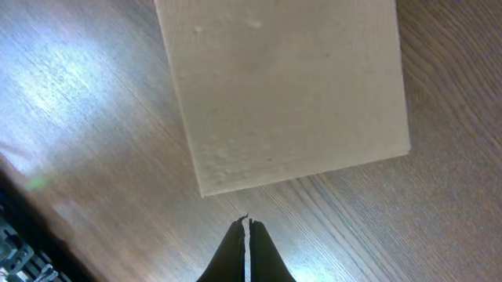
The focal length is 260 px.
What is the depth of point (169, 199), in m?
0.320
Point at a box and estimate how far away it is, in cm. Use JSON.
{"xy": [290, 86], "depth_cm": 14.7}
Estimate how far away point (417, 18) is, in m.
0.231
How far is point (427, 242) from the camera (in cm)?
26.7
